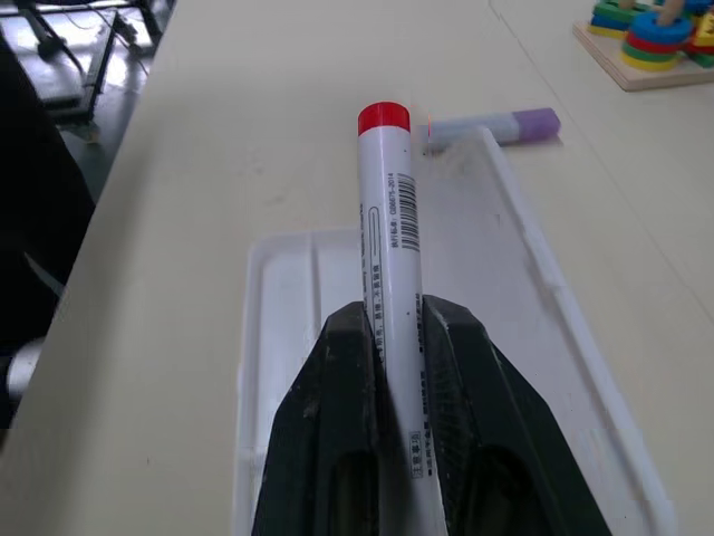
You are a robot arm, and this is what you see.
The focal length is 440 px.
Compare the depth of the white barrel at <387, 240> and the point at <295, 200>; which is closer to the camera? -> The white barrel at <387, 240>
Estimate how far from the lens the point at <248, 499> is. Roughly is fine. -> 196 mm
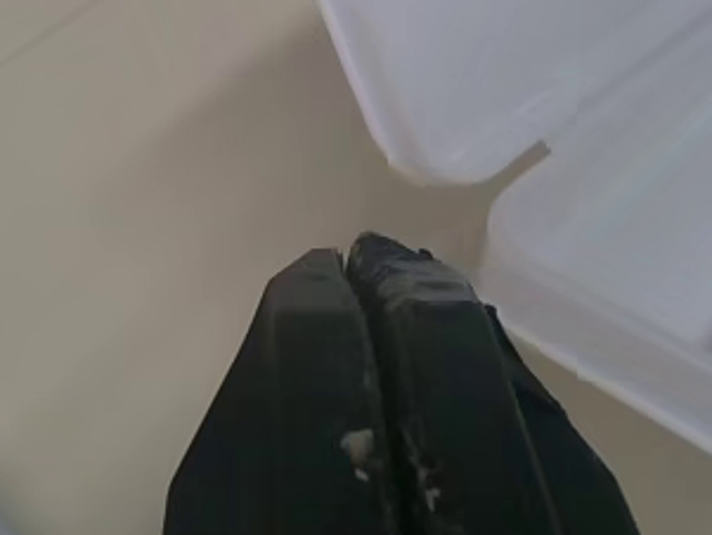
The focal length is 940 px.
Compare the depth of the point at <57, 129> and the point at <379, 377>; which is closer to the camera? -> The point at <379, 377>
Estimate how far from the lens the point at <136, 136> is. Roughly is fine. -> 271 mm
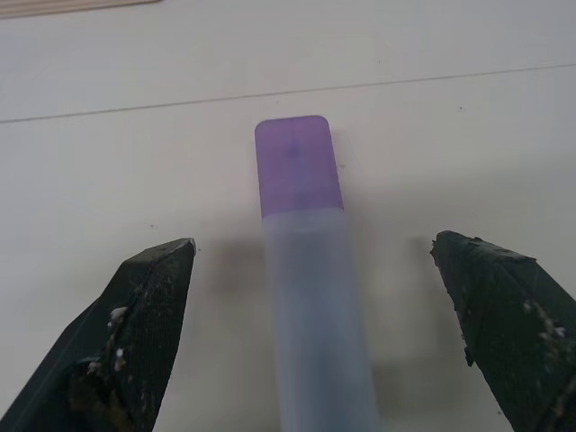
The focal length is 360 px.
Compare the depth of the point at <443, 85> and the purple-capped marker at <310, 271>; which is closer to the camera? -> The purple-capped marker at <310, 271>
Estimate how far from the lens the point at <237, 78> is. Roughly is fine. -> 168 mm
